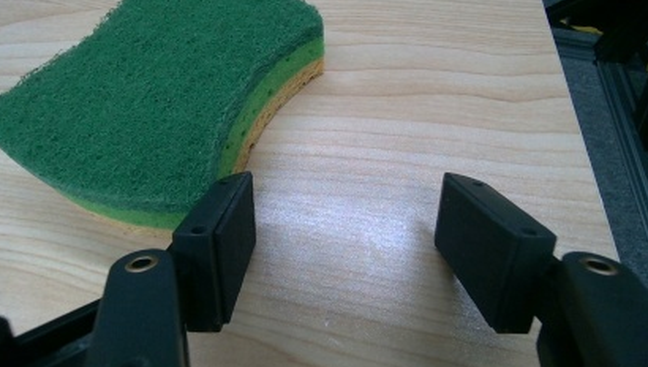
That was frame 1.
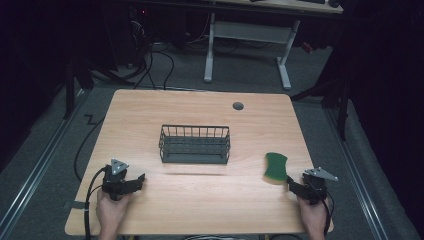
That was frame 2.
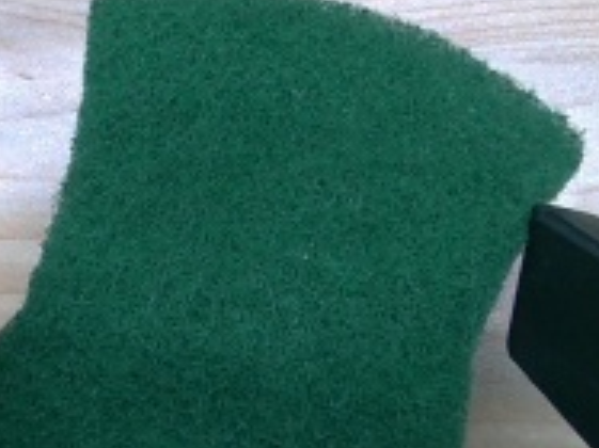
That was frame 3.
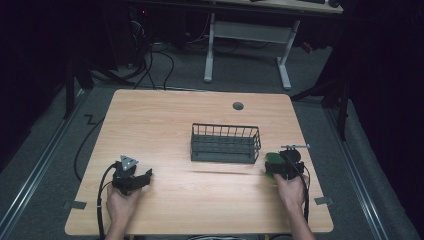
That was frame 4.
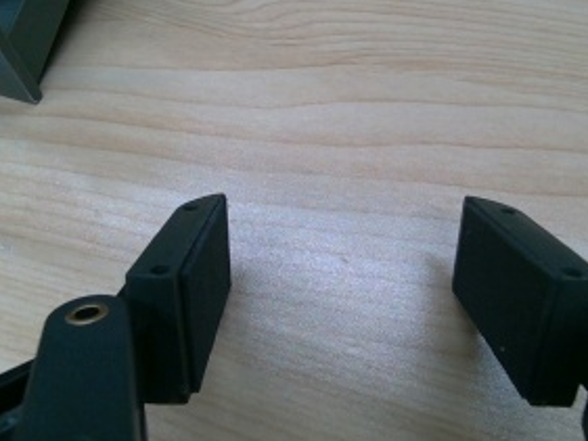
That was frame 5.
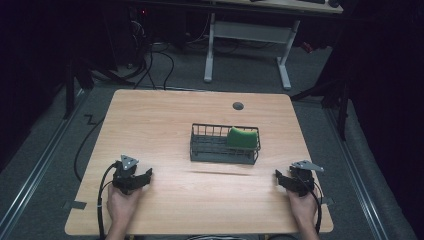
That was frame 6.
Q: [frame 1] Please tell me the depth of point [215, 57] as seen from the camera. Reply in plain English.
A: In camera coordinates, point [215, 57] has a depth of 10.7 cm.
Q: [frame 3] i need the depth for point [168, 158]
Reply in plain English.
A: The photo places point [168, 158] at a depth of 9.6 cm.
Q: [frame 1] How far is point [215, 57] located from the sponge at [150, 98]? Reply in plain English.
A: Point [215, 57] and the sponge at [150, 98] are 2.4 cm apart.
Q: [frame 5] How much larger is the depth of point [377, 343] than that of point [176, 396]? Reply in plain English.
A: How much farther point [377, 343] is than point [176, 396] from the camera: 3.0 cm.
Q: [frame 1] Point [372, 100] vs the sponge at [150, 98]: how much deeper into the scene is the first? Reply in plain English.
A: How much farther point [372, 100] is than the sponge at [150, 98] from the camera: 4.0 cm.
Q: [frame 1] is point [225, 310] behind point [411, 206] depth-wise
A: No
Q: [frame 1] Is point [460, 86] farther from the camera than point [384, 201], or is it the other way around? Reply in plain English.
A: Given point [460, 86] and point [384, 201], the farther one from the lens is point [460, 86].
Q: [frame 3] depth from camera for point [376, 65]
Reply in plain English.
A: The scene depth at point [376, 65] is 10.4 cm.
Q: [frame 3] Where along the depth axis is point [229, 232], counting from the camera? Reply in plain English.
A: From where the picture was taken, point [229, 232] is about 9.4 cm away.
